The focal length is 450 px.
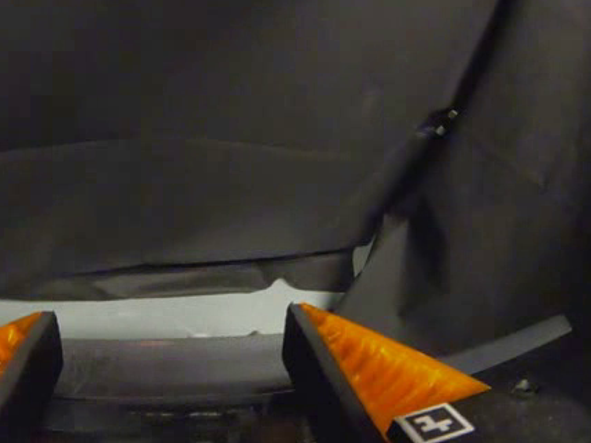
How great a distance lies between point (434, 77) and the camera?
2.359 feet

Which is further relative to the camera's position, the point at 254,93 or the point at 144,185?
the point at 144,185

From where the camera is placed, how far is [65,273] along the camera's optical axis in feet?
2.95

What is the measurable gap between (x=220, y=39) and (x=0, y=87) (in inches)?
12.12

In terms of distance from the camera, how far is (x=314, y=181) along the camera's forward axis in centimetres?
85.4

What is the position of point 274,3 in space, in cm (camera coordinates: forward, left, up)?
(51.6, 1.4, 31.5)

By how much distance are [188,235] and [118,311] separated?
36.2cm

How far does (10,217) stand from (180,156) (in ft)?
1.12

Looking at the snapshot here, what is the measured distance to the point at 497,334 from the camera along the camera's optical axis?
0.81 metres

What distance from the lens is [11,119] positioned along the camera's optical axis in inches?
20.74

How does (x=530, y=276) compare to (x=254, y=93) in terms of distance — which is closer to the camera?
(x=254, y=93)

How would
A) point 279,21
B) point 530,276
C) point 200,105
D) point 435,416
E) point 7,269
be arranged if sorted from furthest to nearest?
point 7,269, point 530,276, point 200,105, point 279,21, point 435,416

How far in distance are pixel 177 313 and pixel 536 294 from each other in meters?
0.82

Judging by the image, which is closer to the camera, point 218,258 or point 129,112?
point 129,112

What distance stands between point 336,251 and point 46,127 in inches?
31.75

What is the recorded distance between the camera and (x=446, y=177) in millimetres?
847

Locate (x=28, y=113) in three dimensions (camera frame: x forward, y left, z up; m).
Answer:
(0.528, 0.365, 0.165)

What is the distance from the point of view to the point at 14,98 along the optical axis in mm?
501

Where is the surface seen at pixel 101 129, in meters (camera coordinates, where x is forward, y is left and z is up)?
(0.596, 0.278, 0.150)

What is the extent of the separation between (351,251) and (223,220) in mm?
430

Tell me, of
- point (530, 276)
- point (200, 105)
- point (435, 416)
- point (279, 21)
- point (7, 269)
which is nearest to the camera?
point (435, 416)

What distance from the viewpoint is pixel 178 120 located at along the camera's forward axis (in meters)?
0.63

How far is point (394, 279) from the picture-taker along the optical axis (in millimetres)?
1036
